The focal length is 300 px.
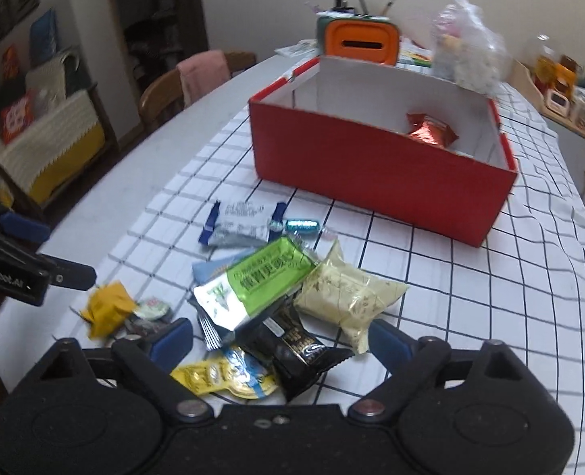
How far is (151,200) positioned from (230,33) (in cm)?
109.8

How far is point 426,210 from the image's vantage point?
290mm

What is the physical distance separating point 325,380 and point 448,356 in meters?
0.15

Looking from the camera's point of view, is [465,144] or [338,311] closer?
[338,311]

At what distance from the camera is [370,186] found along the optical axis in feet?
0.99

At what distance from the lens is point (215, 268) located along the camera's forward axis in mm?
263

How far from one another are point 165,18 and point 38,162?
2239 mm

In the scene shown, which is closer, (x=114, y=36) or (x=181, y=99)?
(x=181, y=99)

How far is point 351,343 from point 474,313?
12.9 cm

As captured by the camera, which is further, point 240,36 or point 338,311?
point 240,36

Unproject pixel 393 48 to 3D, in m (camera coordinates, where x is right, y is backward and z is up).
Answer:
(0.245, -0.590, 0.458)

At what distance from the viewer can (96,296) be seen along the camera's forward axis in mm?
229

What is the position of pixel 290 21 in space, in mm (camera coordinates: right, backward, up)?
(2, -946, 839)

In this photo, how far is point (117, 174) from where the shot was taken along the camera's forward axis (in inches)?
15.93

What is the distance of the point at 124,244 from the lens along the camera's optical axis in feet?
1.01

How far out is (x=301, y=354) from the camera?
0.18m

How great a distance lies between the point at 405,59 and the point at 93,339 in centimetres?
95.2

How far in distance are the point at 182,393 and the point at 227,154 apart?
1.284 feet

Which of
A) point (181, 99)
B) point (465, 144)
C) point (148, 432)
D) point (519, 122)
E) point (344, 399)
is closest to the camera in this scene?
point (148, 432)

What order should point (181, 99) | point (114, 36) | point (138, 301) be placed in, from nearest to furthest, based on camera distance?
point (138, 301) → point (181, 99) → point (114, 36)

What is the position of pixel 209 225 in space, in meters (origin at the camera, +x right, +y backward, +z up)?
(-0.086, -0.304, 0.013)

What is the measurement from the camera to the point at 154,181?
382mm

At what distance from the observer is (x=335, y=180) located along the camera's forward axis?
1.045 feet
